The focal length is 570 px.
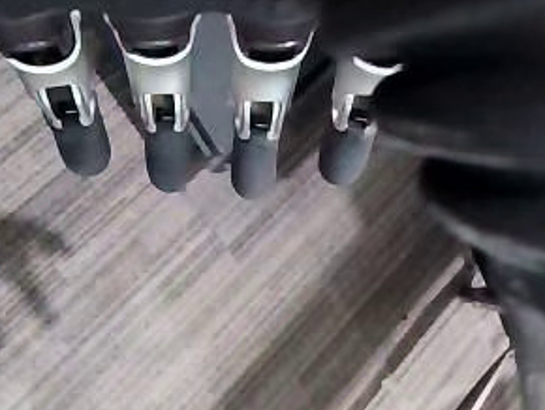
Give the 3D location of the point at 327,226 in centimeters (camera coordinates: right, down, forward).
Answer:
(7.8, 3.3, 82.3)

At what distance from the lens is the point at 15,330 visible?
58.4 centimetres

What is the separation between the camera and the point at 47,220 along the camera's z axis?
608mm

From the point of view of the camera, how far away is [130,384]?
65.3 cm

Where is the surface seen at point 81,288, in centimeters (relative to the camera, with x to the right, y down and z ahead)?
(-21.4, 9.3, 62.5)

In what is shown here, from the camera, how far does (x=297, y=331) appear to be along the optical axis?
0.792 m

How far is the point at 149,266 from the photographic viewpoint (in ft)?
2.202

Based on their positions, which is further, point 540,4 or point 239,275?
point 239,275

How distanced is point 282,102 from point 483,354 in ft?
3.237

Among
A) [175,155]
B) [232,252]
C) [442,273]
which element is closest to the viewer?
[175,155]

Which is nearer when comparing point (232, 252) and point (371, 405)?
point (232, 252)

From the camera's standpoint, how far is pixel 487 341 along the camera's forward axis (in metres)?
1.028

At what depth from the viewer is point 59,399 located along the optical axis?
1.985 feet

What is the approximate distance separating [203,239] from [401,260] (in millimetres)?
344

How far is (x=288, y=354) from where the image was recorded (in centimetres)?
78.3

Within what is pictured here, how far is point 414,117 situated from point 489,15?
0.050ft

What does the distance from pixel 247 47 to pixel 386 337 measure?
809 mm

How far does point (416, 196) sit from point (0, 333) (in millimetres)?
627

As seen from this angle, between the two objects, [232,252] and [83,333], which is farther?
[232,252]

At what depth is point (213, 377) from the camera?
71.7 centimetres

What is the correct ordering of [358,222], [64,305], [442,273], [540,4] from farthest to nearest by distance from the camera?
[442,273], [358,222], [64,305], [540,4]

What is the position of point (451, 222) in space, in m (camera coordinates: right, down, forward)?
(0.023, 0.003, 0.077)

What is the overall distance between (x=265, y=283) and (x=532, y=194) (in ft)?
2.316
